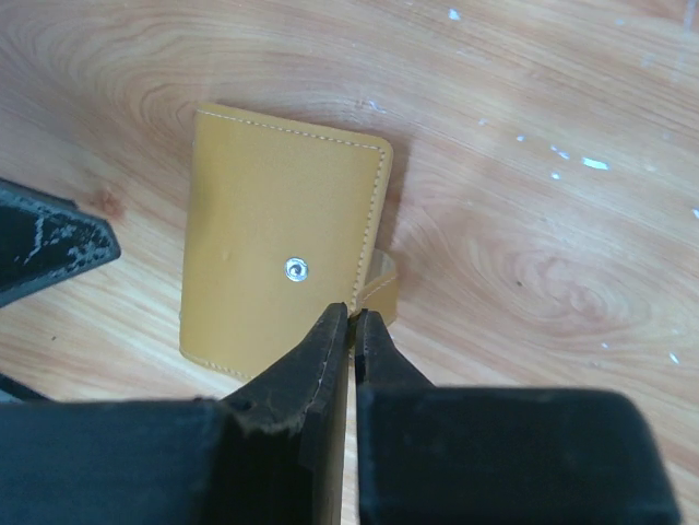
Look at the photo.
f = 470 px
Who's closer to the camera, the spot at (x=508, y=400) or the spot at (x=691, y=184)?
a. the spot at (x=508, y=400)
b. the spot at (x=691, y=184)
a
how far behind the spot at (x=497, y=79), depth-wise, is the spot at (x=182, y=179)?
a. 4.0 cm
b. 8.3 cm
a
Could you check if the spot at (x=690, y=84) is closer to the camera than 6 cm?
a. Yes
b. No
b
